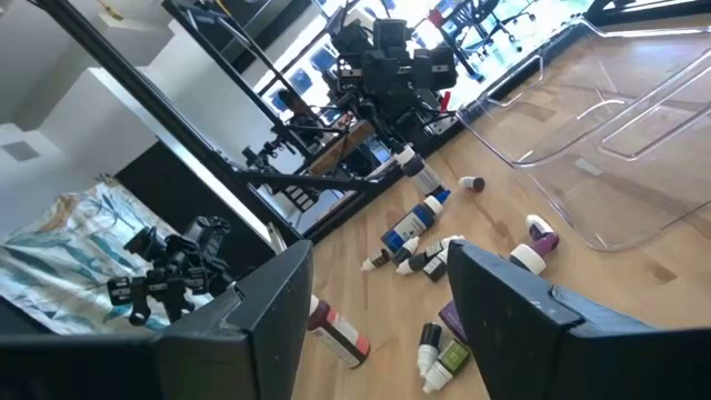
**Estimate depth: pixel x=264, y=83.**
Around 362.1cm.

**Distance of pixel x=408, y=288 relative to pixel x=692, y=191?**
Around 27.6cm.

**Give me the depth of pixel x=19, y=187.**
Around 241.1cm.

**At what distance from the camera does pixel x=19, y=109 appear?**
Around 281.5cm.

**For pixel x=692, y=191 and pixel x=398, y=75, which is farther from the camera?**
Pixel x=398, y=75.

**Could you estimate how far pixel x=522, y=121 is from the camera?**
Around 55.6cm.

